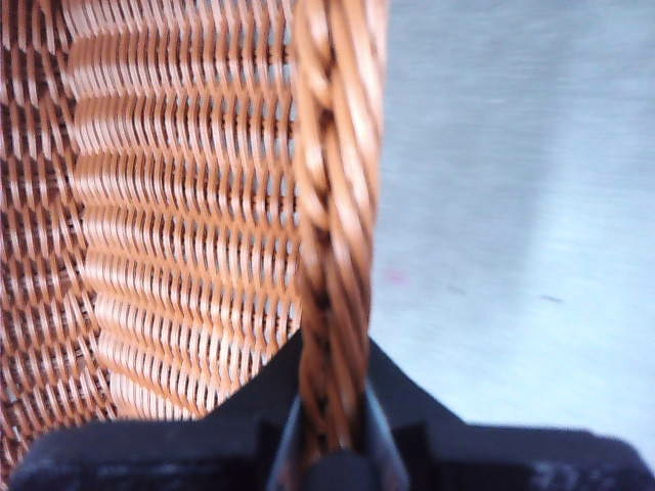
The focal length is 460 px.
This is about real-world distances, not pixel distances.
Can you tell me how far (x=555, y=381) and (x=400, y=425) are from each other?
0.23 m

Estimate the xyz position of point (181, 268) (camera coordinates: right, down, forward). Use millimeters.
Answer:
(-68, 11, 203)

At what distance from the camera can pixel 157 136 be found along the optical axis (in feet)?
0.66

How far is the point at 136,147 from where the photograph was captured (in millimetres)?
207

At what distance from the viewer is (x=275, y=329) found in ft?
0.60

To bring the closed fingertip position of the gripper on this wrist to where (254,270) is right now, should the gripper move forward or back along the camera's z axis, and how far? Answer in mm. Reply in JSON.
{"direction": "forward", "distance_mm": 51}

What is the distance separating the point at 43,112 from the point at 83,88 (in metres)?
0.02

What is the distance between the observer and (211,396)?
0.20m

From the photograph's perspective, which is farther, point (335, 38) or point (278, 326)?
point (278, 326)

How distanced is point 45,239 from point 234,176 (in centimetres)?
11.5

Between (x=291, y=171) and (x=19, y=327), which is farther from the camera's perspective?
(x=19, y=327)

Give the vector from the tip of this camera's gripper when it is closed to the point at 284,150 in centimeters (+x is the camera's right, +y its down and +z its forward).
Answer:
(-1.9, -6.1, 3.8)

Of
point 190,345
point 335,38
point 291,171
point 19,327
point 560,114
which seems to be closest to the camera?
point 335,38

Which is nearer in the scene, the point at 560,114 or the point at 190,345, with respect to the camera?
the point at 190,345

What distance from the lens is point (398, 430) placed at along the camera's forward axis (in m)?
0.07

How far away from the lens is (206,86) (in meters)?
0.18

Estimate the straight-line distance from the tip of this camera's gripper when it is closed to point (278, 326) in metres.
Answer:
0.05

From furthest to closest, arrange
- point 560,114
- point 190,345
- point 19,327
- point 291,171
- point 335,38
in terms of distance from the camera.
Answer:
1. point 560,114
2. point 19,327
3. point 190,345
4. point 291,171
5. point 335,38

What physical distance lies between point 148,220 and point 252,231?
0.06 m

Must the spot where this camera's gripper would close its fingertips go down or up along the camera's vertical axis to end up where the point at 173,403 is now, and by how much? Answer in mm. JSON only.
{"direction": "down", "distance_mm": 47}

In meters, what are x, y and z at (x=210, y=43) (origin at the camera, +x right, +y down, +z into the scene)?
(-0.049, -0.078, 0.181)

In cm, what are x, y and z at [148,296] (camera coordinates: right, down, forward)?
(-8.7, 2.4, 21.5)

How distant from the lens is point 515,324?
0.902ft

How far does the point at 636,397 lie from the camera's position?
0.873 ft

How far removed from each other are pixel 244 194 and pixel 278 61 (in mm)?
51

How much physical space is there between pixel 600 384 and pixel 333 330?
245 millimetres

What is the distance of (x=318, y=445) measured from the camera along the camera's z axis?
0.10 m
